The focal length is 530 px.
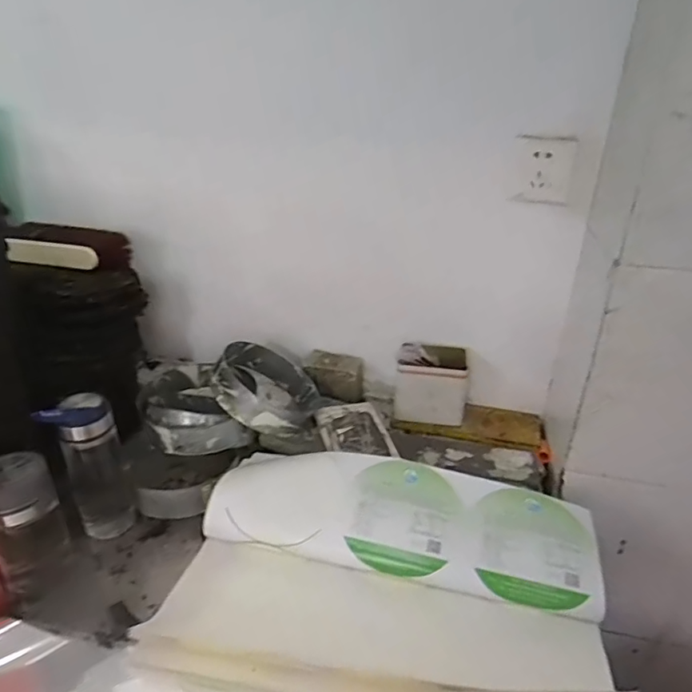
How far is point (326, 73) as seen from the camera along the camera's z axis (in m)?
0.876

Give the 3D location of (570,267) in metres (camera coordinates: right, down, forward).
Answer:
(0.359, -0.126, 0.847)

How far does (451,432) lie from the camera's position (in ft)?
2.996

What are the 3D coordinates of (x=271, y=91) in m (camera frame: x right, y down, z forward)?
(-0.127, -0.433, 0.904)

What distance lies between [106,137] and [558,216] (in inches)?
31.72

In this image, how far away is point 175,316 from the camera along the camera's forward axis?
1085mm

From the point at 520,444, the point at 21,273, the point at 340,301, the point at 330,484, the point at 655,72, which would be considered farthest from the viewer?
the point at 340,301

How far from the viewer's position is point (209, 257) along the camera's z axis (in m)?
1.036

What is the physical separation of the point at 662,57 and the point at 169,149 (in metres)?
0.781

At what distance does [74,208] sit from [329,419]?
650 millimetres

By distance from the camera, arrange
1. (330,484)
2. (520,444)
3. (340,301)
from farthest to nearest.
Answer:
(340,301) → (520,444) → (330,484)

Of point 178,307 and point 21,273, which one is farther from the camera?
point 178,307

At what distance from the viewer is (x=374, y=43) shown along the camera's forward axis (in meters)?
0.874

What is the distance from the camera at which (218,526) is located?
698 mm

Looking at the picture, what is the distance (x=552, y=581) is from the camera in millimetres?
627

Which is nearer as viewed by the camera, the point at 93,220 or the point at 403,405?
the point at 403,405

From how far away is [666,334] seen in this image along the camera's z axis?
737mm

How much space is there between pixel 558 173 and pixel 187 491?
70.6 cm

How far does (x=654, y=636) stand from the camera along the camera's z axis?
911 millimetres

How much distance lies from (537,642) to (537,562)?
91 millimetres

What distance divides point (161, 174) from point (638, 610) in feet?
3.742

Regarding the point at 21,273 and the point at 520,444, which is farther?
the point at 520,444

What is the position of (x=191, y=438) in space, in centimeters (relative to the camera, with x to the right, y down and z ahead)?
(-22.9, 13.7, 78.7)
